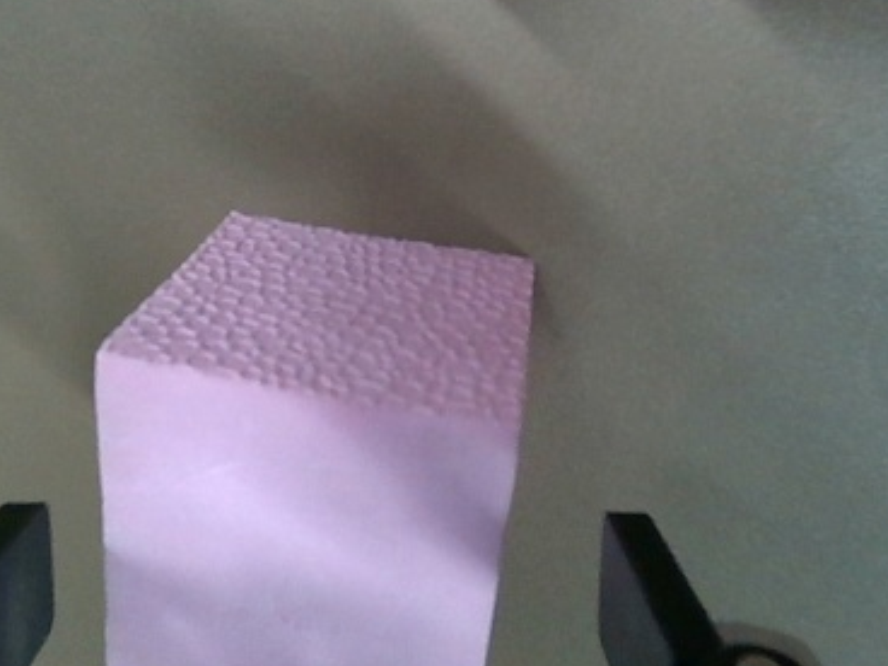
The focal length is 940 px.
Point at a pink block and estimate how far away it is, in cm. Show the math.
Pixel: (312, 399)
Edges: (103, 454), (506, 514)
Apparent size = sqrt((506 - 103)**2 + (514 - 454)**2) = 407 px
Real size ~ 5.8 cm
Depth = focal length * real size / apparent size = 940 * 5.8 / 407 = 13.4 cm
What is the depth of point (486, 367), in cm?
13.7
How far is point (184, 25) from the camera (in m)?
0.172
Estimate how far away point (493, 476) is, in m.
0.125
